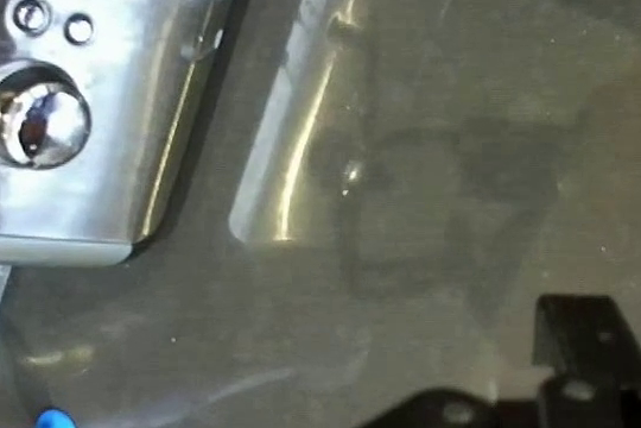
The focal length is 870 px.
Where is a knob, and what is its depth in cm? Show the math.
Pixel: (37, 121)
Edges: (36, 65), (36, 168)
Apparent size = 168 - 65 = 103 px
True size ~ 3.6 cm
Depth = focal length * true size / apparent size = 870 * 3.6 / 103 = 30.4 cm
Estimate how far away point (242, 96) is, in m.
0.388
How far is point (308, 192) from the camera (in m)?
0.372
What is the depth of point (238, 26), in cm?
38.6
